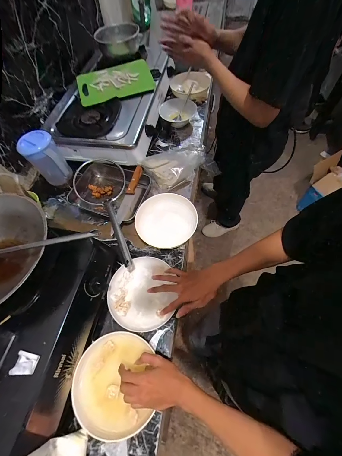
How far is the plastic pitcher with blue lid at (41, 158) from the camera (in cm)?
65.1
